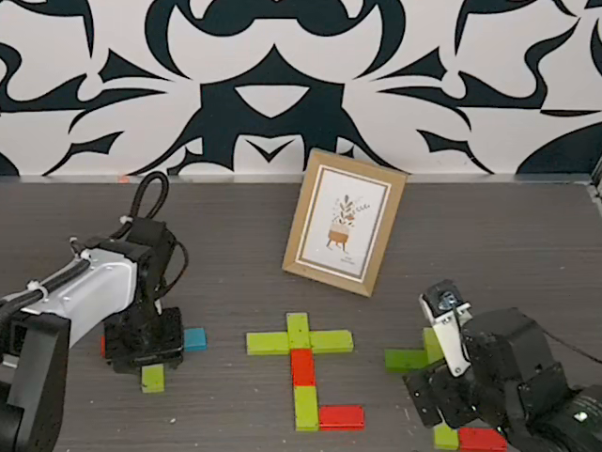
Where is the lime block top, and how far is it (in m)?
(266, 343), 1.011 m
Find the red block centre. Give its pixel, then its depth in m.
(302, 364), 1.012 m
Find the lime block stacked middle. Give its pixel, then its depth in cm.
(298, 327), 102.7 cm
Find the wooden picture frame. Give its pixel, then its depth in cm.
(347, 217), 105.5 cm
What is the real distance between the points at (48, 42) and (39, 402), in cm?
68.2
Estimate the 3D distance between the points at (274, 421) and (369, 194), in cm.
35.0
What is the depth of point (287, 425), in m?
0.945
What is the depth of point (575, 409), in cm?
58.0
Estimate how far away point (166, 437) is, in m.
0.942
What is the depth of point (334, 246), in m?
1.070
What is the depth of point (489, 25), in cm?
104.7
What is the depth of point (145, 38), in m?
1.065
